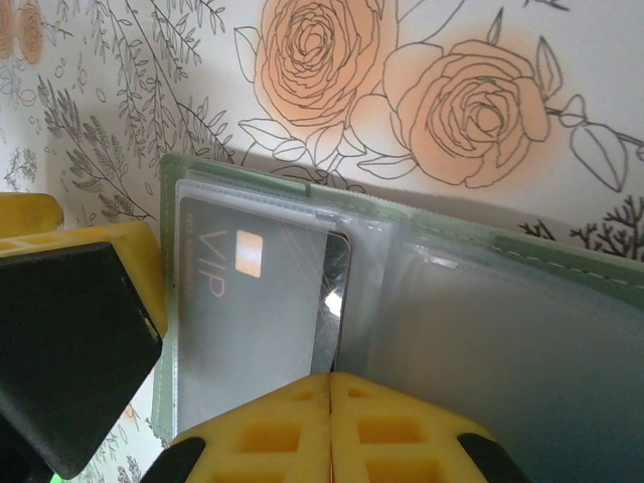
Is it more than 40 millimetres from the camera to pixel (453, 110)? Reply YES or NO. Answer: YES
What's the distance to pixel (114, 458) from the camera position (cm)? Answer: Approx. 19.4 centimetres
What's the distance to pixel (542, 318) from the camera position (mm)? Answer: Approx. 70 millimetres
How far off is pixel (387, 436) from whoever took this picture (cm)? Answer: Approx. 7.2 centimetres
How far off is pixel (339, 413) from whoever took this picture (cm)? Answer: Approx. 7.1 centimetres
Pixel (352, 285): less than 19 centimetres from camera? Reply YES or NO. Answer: YES
